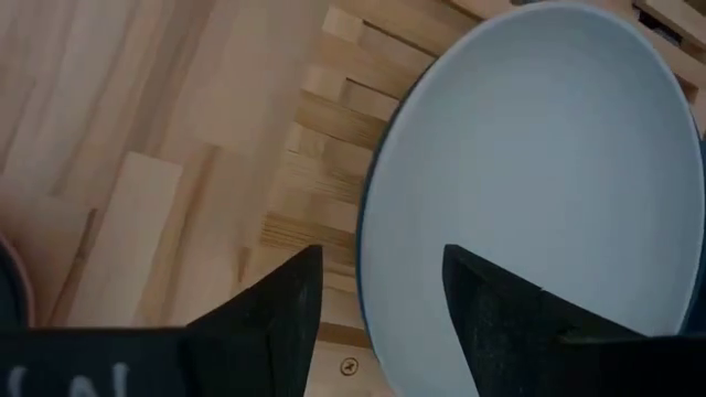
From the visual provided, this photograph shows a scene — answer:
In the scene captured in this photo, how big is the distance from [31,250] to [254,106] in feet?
0.668

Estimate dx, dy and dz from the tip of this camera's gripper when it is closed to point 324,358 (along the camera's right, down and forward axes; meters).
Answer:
(-0.025, 0.058, 0.066)

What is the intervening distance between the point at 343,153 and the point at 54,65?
255 millimetres

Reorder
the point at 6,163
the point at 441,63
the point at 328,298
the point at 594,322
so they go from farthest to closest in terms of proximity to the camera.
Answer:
1. the point at 6,163
2. the point at 328,298
3. the point at 441,63
4. the point at 594,322

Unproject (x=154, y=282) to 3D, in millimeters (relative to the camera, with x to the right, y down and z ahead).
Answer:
(-168, 67, 297)

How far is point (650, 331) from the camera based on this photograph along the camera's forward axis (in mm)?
208

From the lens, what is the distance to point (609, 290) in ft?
0.696

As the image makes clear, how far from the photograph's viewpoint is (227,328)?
2.32 inches

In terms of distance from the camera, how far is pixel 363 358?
0.604 feet

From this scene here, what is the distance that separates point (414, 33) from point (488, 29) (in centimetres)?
4.4

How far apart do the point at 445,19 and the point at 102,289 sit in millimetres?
316

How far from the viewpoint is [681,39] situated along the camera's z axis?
0.800 feet

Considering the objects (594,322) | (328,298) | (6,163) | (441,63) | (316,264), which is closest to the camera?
(594,322)

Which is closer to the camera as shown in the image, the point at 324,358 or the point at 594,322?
the point at 594,322

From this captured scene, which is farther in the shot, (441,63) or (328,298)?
(328,298)

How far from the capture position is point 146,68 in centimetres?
28.5

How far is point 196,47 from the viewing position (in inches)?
11.62

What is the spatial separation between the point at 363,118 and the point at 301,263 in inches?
3.81

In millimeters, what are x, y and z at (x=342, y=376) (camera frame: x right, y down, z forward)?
(-7, 89, 182)

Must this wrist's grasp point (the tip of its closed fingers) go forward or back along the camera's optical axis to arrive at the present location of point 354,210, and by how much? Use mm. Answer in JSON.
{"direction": "forward", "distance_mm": 60}

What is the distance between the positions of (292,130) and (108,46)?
221 millimetres

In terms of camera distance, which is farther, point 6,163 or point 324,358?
point 6,163

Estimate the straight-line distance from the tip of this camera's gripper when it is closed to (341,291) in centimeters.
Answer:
7.0

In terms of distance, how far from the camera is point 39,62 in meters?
0.262

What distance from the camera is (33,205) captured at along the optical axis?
0.267 m

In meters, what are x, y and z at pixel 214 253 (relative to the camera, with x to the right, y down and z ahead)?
(-0.123, 0.044, 0.310)

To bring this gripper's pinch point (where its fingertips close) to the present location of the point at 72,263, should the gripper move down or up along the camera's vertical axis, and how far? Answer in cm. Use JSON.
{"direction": "down", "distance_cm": 2.9}
